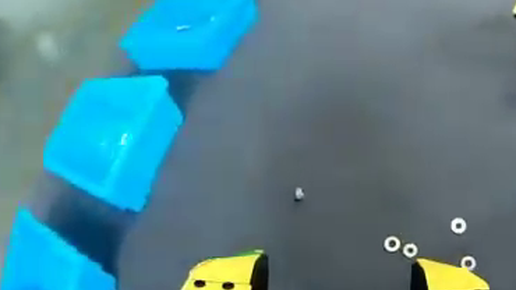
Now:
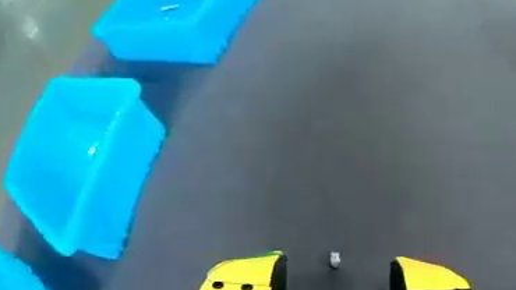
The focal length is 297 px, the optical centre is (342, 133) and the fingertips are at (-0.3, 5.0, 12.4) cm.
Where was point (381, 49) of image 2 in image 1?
[362, 61]
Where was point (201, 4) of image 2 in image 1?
[209, 25]
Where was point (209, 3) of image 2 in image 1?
[216, 23]
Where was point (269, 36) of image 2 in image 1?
[263, 49]
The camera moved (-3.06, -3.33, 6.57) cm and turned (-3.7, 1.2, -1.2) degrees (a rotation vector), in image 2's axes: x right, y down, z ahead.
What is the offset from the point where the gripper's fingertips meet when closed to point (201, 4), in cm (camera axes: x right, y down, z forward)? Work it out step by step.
Match in image 1: (209, 25)
Lens distortion: too large to triangulate
Depth ~ 19.5 cm
Right of the camera ~ -10.9 cm
Down from the camera ~ -9.9 cm
Offset = (right, down, depth) - fingertips = (-10.9, -9.9, 19.5) - (-0.3, 5.0, 12.4) = (-10.6, -14.9, 7.1) cm
Between the fingers? no
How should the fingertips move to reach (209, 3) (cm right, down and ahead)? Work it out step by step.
Match in image 1: (216, 23)
Lens distortion: too large to triangulate
Depth ~ 19.8 cm
Right of the camera ~ -10.3 cm
Down from the camera ~ -10.1 cm
Offset = (right, down, depth) - fingertips = (-10.3, -10.1, 19.8) - (-0.3, 5.0, 12.4) = (-10.0, -15.1, 7.4) cm
Between the fingers? no
